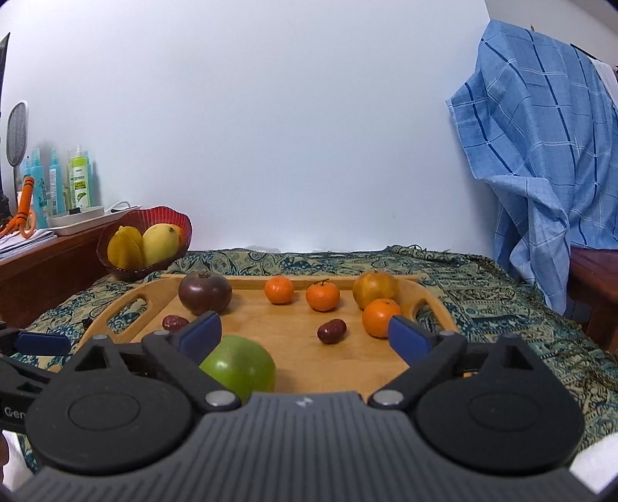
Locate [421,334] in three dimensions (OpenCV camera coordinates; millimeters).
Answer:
(43, 33, 97)

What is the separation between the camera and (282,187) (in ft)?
2.295

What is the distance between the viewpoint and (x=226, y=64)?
2.057 feet

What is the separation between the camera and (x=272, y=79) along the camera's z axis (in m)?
0.631

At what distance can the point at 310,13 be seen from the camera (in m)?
0.572

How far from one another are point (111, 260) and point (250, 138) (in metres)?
0.435

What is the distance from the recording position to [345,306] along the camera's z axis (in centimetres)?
34.2

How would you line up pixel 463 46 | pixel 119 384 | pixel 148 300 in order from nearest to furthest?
pixel 119 384 → pixel 148 300 → pixel 463 46

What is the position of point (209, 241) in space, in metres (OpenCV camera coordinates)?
(-0.260, -0.013, 0.751)

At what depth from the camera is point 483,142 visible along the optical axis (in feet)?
1.887

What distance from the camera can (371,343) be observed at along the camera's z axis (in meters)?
0.267

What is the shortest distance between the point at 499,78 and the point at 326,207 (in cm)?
56.7

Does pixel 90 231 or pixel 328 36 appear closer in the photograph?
pixel 90 231

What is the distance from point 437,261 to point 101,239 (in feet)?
2.329

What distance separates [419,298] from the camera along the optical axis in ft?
0.989

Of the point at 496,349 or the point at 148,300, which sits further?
the point at 148,300

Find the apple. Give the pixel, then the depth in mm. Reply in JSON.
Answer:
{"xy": [241, 369], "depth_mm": 168}

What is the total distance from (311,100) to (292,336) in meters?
0.571
